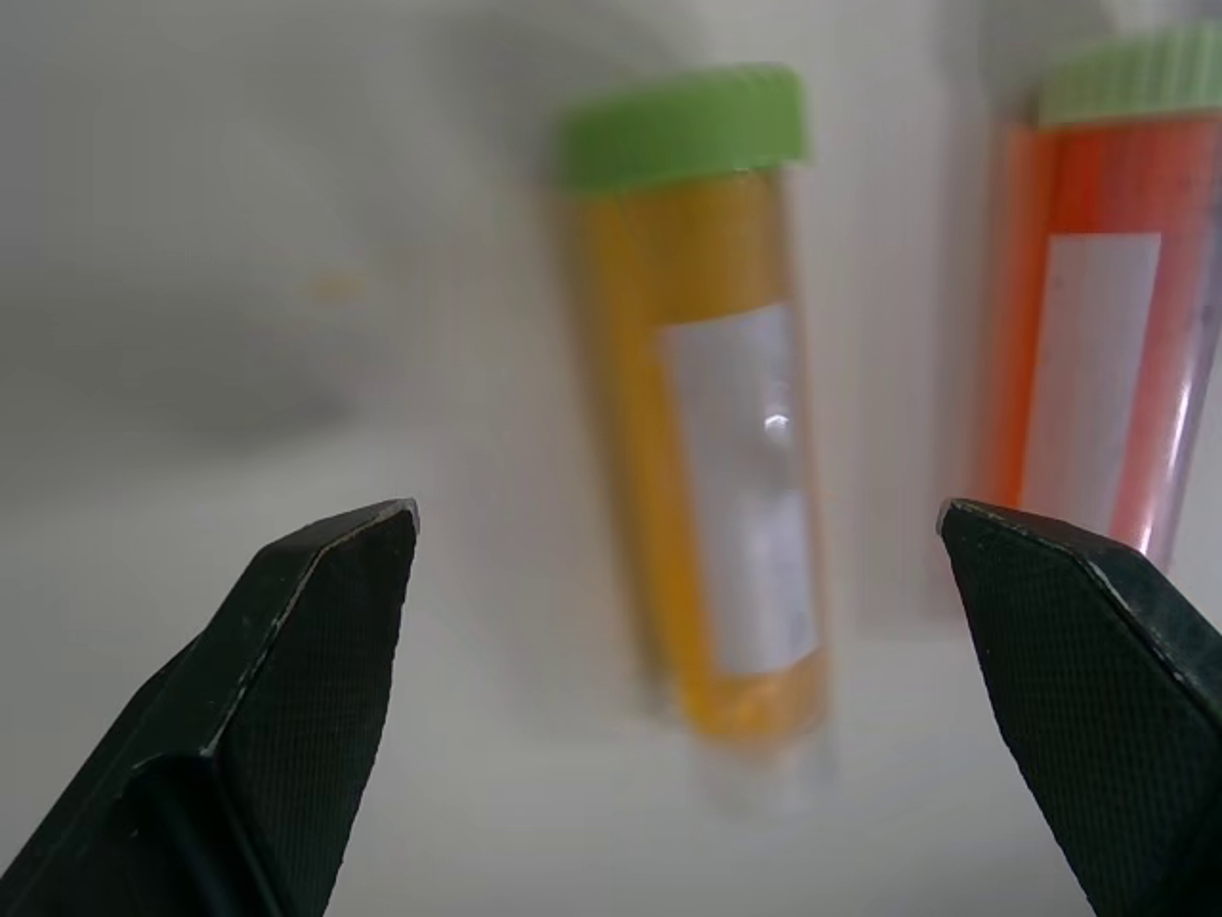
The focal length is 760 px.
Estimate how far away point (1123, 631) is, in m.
0.066
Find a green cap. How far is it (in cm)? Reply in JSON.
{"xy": [728, 119], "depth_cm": 9.8}
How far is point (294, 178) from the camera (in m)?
0.104
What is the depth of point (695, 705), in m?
0.136
